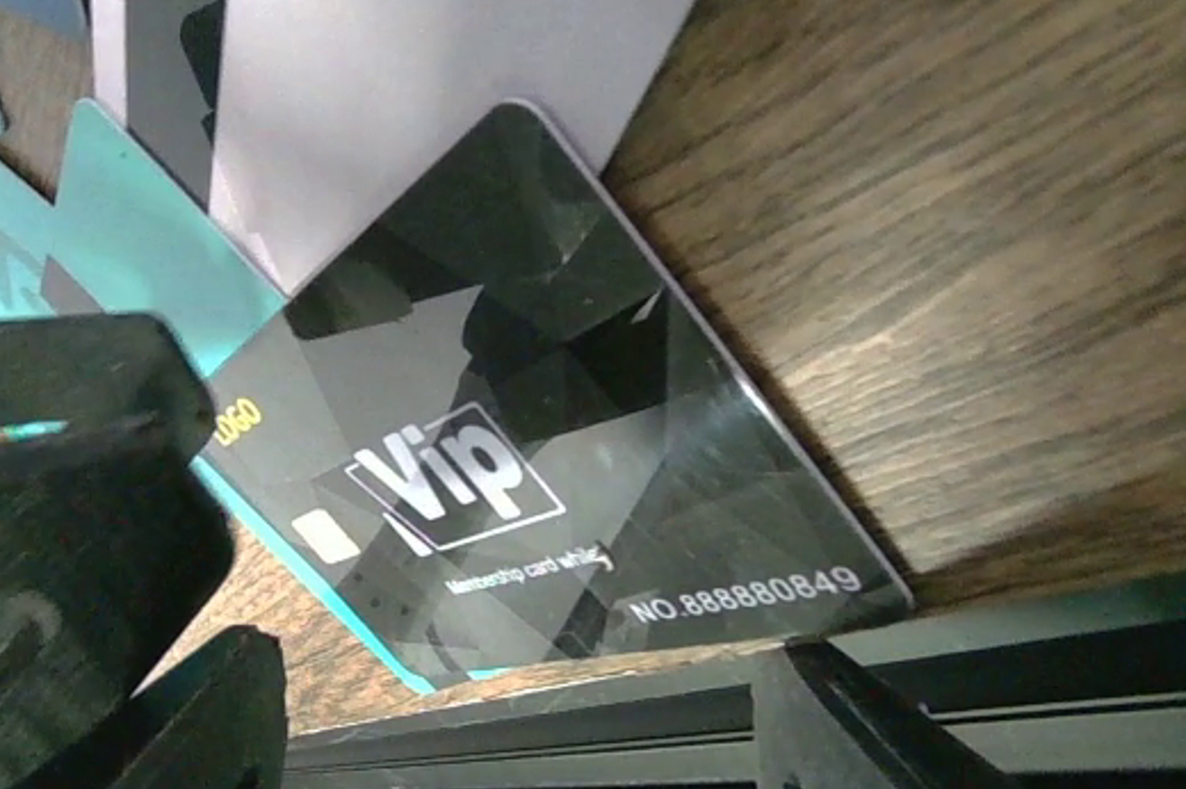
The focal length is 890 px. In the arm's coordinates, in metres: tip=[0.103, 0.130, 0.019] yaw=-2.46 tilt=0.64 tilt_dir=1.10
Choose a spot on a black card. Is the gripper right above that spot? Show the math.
Black card: at (523, 461)
Going straight down, the gripper lands at: (575, 608)
Offset right in the picture ~ -0.006 m
Offset up in the picture ~ 0.021 m
Picture right, in the arm's axes = (cos(yaw), sin(yaw)) = (cos(-2.46), sin(-2.46)) = (-0.777, -0.630)
Picture up, in the arm's axes = (-sin(yaw), cos(yaw)) = (0.630, -0.777)
Move = offset right * picture right + offset up * picture up = -0.006 * (-0.777, -0.630) + 0.021 * (0.630, -0.777) = (0.018, -0.013) m
Target = tip + move = (0.103, 0.130) + (0.018, -0.013) = (0.121, 0.117) m
Length of the move = sqrt(0.018**2 + (-0.013)**2) = 0.022 m
Lined up (within 0.02 m)? 0.022 >= 0.02, so no
